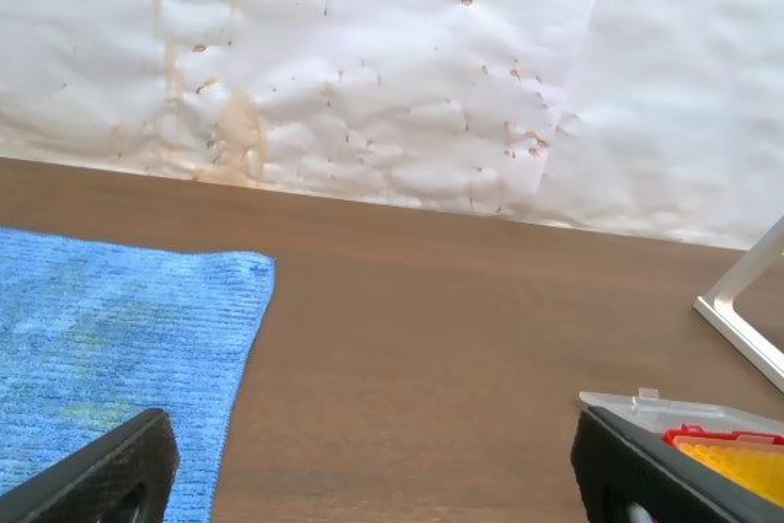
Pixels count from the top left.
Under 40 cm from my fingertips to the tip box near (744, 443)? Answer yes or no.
Yes
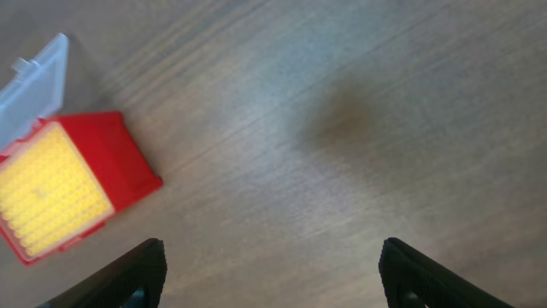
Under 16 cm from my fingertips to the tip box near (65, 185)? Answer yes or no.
No
